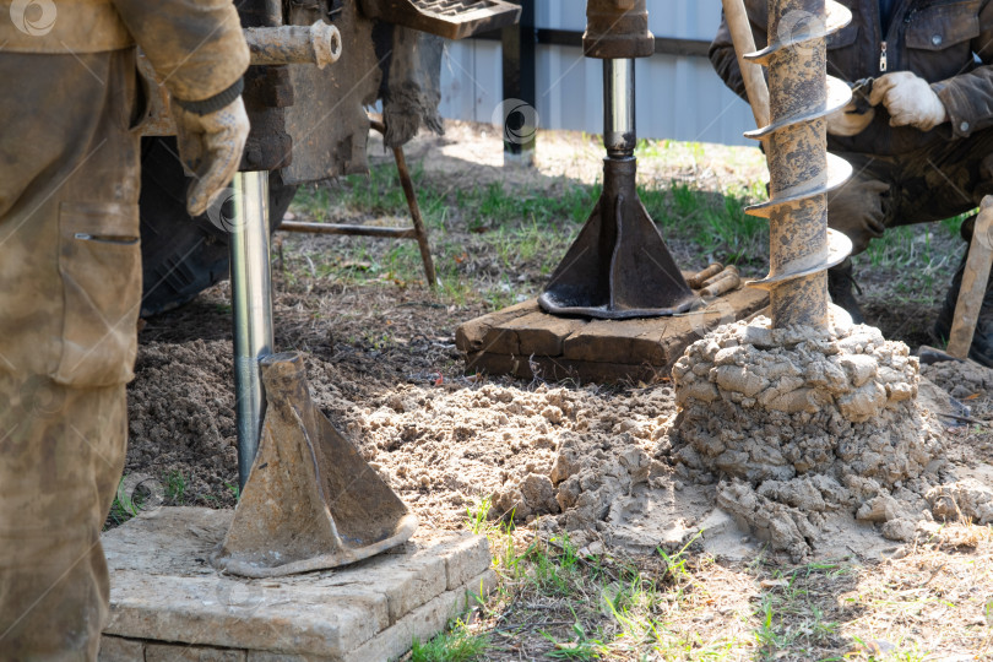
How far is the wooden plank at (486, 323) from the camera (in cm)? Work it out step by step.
Edge pixels: (455, 336), (539, 309)
Actual size: about 28.5 cm
Size in pixels = sqrt((539 - 455)^2 + (336 - 309)^2) = 88 px
Focal length: about 2170 px
Distance = focal length * actual size / size in pixels = 2170 * 28.5 / 88 = 702.8 cm
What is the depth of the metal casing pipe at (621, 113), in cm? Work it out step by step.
Edge pixels: (619, 58), (620, 157)
Actual size: about 32.4 cm
Size in pixels = sqrt((620 - 619)^2 + (157 - 58)^2) = 99 px
Distance = focal length * actual size / size in pixels = 2170 * 32.4 / 99 = 710.2 cm
